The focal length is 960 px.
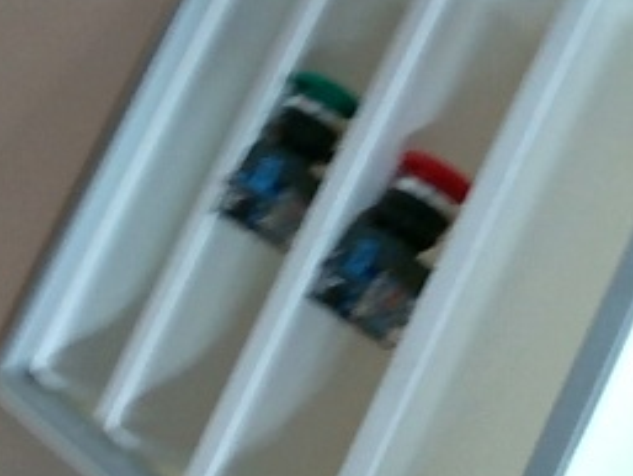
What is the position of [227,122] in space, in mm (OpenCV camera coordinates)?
(-49, -63, 518)

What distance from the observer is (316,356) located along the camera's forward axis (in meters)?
0.409

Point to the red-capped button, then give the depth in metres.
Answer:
(395, 242), 0.394 metres

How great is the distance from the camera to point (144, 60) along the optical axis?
1.607 ft

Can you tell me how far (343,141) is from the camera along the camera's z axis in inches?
17.05

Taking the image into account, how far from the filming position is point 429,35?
15.80 inches

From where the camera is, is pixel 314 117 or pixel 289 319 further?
pixel 314 117

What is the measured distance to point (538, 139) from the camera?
35.5cm

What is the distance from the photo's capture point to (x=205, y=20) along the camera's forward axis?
48.8cm

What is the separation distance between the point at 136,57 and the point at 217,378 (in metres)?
0.170

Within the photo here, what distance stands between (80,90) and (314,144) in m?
0.128

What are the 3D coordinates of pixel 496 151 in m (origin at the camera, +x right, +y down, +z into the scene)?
(0.064, -0.032, 0.356)

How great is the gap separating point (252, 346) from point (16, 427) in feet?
0.629

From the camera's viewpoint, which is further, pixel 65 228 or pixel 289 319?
pixel 65 228

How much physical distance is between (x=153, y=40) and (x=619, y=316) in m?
0.286

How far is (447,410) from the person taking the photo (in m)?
0.355

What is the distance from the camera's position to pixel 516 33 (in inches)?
16.91

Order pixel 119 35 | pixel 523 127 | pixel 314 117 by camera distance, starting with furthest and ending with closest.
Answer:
1. pixel 119 35
2. pixel 314 117
3. pixel 523 127
